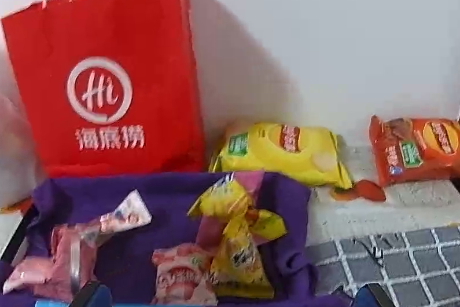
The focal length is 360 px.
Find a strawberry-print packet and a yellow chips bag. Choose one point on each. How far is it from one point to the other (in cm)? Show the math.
Strawberry-print packet: pixel (183, 275), depth ≈ 33.6 cm
Yellow chips bag: pixel (284, 150), depth ≈ 47.8 cm
Gap in the image plane ≈ 18.0 cm
Depth gap = 47.8 − 33.6 = 14.2 cm
Distance = √(gap in the image plane² + depth gap²) = √(18.0² + 14.2²) = 22.9 cm
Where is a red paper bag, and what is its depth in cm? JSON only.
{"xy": [105, 87], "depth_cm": 38.8}
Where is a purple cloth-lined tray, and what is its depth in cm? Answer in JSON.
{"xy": [169, 197], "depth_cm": 45.8}
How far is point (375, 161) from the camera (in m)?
0.51
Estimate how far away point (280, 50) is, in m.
0.48
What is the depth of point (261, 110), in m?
0.54
